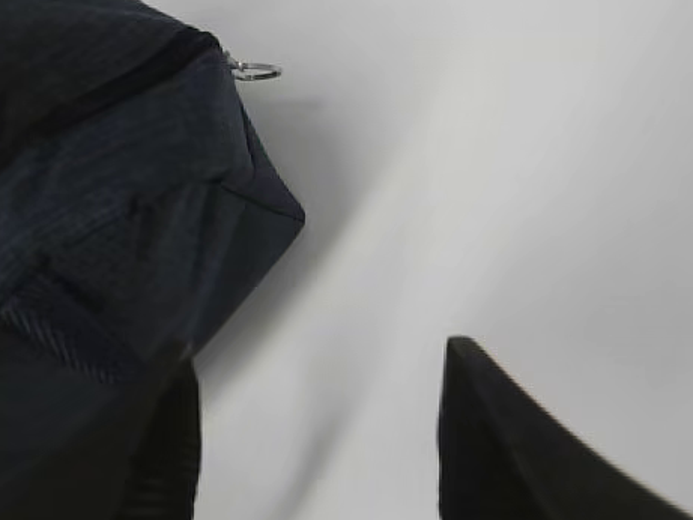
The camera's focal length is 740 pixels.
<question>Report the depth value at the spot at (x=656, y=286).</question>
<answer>approximately 36.4 cm</answer>
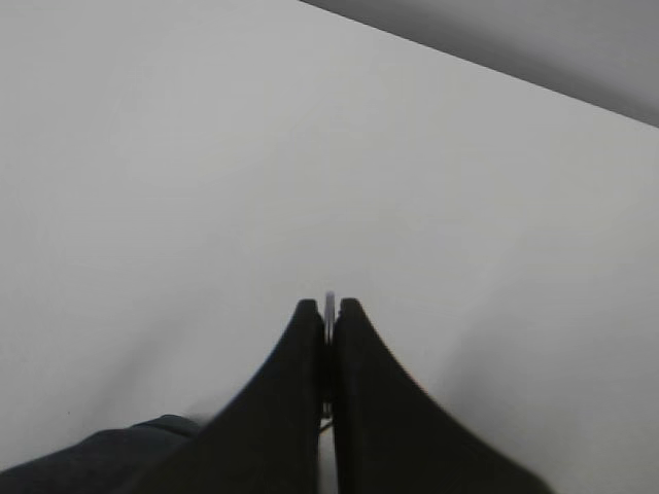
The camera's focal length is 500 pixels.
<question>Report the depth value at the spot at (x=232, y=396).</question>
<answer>approximately 25.1 cm</answer>
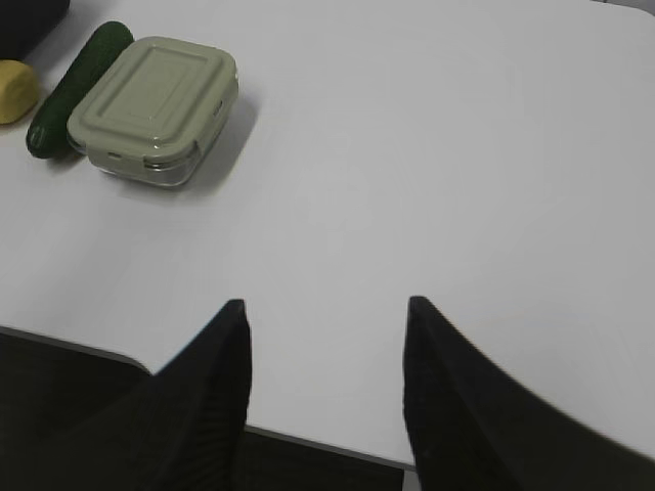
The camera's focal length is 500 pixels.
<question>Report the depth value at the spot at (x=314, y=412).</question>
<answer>approximately 32.7 cm</answer>
